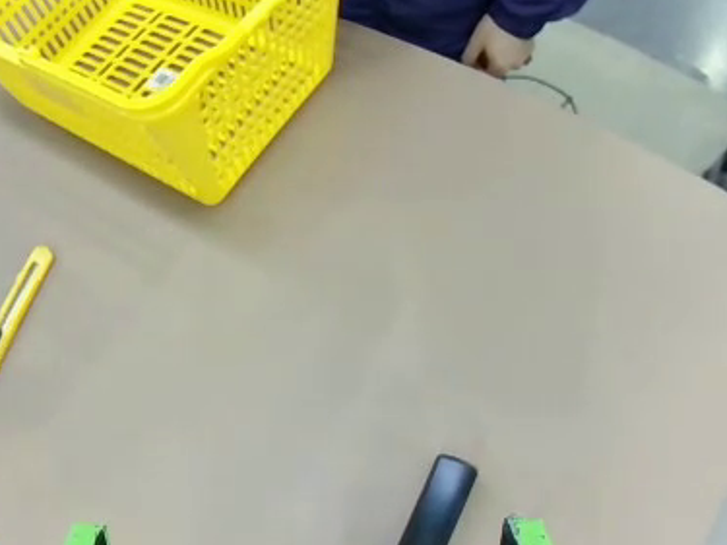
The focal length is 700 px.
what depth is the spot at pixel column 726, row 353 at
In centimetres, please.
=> It's about 52.5 centimetres away.
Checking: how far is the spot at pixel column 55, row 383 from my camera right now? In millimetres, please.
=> Roughly 547 millimetres.
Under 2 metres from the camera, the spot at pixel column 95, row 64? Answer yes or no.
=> yes
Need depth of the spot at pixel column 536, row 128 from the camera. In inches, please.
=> The depth is 24.6 inches.
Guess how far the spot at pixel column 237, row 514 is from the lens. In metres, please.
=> Estimated at 0.493 metres.
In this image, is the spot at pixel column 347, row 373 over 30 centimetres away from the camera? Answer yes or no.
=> yes
